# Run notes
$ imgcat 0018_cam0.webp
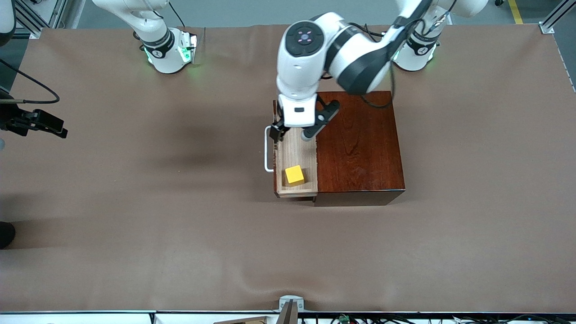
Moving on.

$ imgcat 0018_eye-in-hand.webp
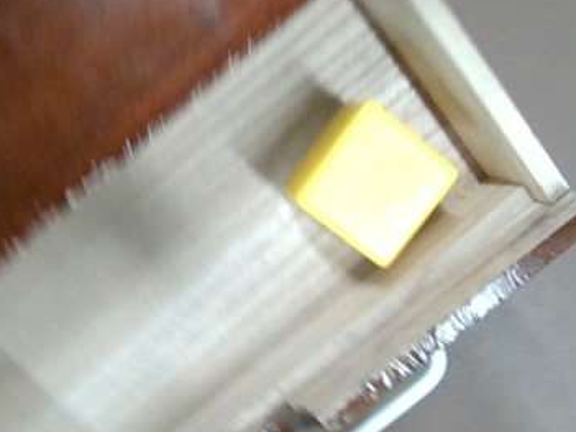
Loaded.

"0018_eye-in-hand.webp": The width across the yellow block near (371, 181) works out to 5.7 centimeters.
